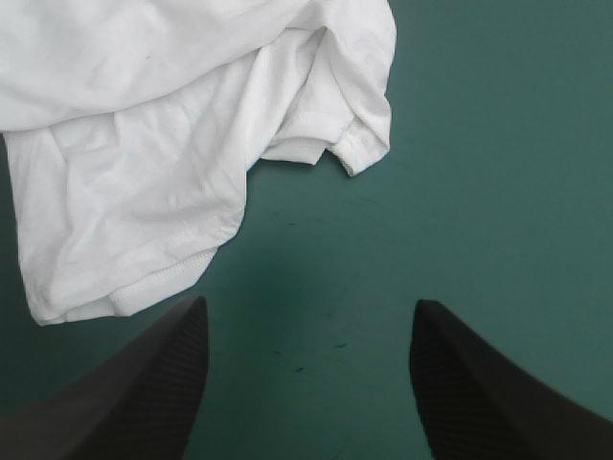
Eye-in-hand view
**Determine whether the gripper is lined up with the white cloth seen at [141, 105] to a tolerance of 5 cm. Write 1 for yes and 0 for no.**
0

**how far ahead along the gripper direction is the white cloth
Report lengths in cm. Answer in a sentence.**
Looking down the gripper's axis, the fingertips are behind the white cloth by 22 cm.

